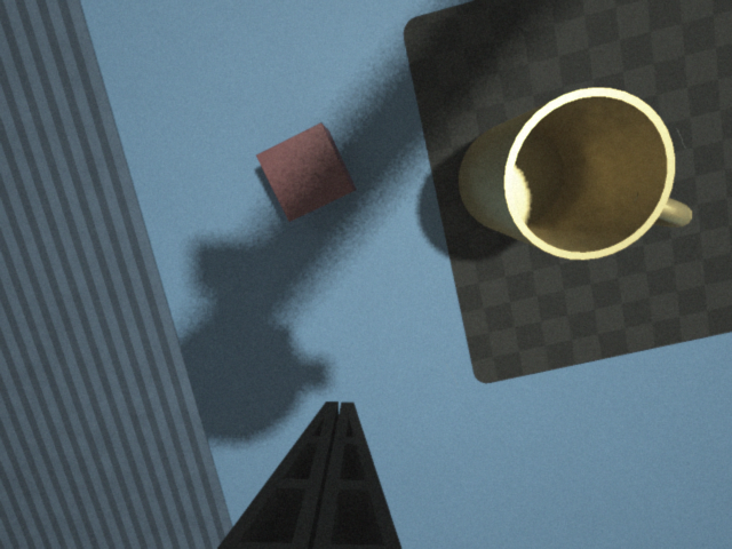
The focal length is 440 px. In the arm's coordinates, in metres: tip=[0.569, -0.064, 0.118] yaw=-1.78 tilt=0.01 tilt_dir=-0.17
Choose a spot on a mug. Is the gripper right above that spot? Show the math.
Mug: pixel (574, 175)
Going straight down, the gripper lands at: (361, 283)
Error right in the image ≈ 0.131 m
Error up in the image ≈ 0.074 m
Image right, in the arm's axes = (cos(yaw), sin(yaw)) = (cos(-1.78), sin(-1.78)) = (-0.208, -0.978)
Image up, in the arm's axes = (-sin(yaw), cos(yaw)) = (0.978, -0.208)
Move = error right × image right + error up × image up = 0.131 × (-0.208, -0.978) + 0.074 × (0.978, -0.208) = (0.045, -0.144) m
Target = tip + move = (0.569, -0.064) + (0.045, -0.144) = (0.614, -0.208) m
Distance to move = √(0.045² + (-0.144)²) = 0.151 m
Lined up (within 0.02 m)? 0.151 ≥ 0.02, so no
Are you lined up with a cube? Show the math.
Cube: pixel (305, 172)
Going straight down, the gripper lands at: (361, 283)
Error right in the image ≈ -0.031 m
Error up in the image ≈ 0.074 m
Image right, in the arm's axes = (cos(yaw), sin(yaw)) = (cos(-1.78), sin(-1.78)) = (-0.208, -0.978)
Image up, in the arm's axes = (-sin(yaw), cos(yaw)) = (0.978, -0.208)
Move = error right × image right + error up × image up = -0.031 × (-0.208, -0.978) + 0.074 × (0.978, -0.208) = (0.079, 0.015) m
Target = tip + move = (0.569, -0.064) + (0.079, 0.015) = (0.648, -0.049) m
Distance to move = √(0.079² + 0.015²) = 0.080 m
Lined up (within 0.02 m)? 0.080 ≥ 0.02, so no
